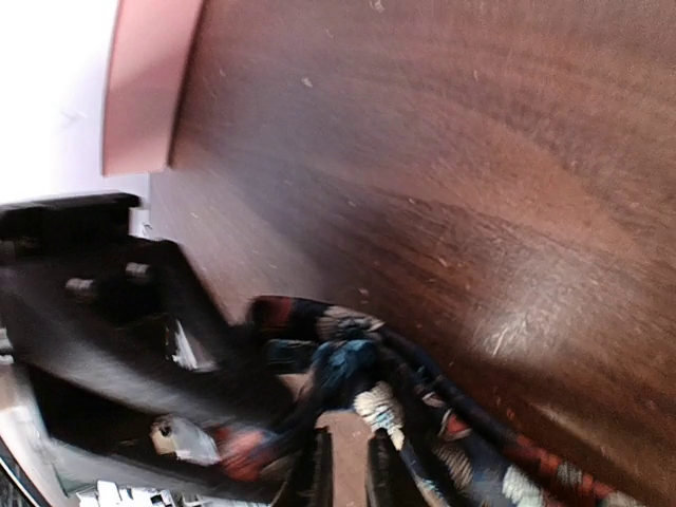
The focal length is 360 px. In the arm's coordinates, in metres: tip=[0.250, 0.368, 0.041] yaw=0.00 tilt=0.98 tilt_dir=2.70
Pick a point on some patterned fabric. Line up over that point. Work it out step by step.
Patterned fabric: pixel (463, 458)
Going straight down, the gripper lands at: (349, 443)
Gap right in the image ≈ 0.029 m
Gap up in the image ≈ 0.003 m
Image right, in the arm's axes = (cos(yaw), sin(yaw)) = (cos(0.00), sin(0.00)) = (1.000, 0.000)
Image up, in the arm's axes = (-sin(yaw), cos(yaw)) = (0.000, 1.000)
Move = gap right × image right + gap up × image up = 0.029 × (1.000, 0.000) + 0.003 × (0.000, 1.000) = (0.029, 0.003) m
New position = tip + move = (0.250, 0.368) + (0.029, 0.003) = (0.279, 0.371) m
Length of the move = √(0.029² + 0.003²) = 0.029 m
Lined up already (within 0.02 m)? 0.029 ≥ 0.02, so no
